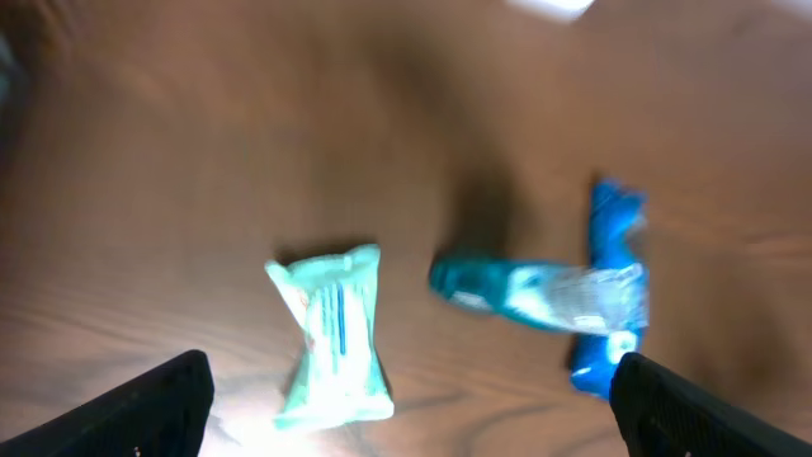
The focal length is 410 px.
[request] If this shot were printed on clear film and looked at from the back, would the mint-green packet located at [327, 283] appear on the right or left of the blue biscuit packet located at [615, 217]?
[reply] right
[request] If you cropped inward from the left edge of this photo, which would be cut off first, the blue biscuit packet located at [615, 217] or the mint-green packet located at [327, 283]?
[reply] the mint-green packet
